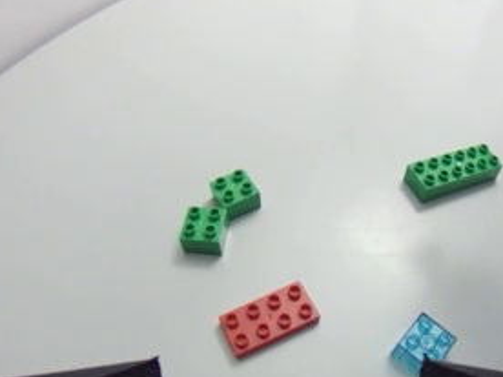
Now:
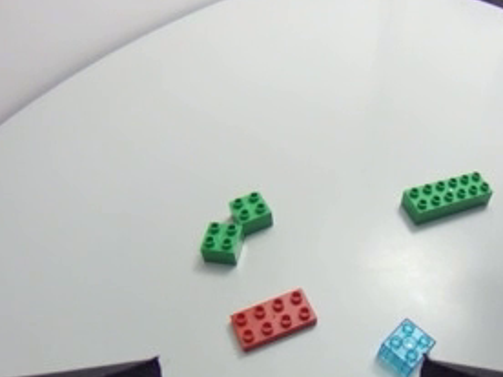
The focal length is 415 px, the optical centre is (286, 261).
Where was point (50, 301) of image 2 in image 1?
[13, 306]
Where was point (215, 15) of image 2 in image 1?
out of view
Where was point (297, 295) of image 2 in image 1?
[296, 290]
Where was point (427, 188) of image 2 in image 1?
[433, 162]
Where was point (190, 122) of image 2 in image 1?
[162, 95]
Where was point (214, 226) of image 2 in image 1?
[193, 212]
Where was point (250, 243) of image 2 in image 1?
[236, 229]
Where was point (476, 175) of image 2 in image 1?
[484, 148]
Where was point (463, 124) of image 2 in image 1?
[462, 93]
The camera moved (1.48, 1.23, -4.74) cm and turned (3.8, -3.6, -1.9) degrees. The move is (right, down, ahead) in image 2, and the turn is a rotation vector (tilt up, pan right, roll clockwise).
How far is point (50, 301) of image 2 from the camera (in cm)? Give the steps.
Match in image 1: (13, 306)
Lens distortion: too large to triangulate
Depth by eye ≈ 35.3 cm
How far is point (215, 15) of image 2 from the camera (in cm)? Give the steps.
Match in image 1: out of view, so can't triangulate
Depth by eye ≈ 71.8 cm
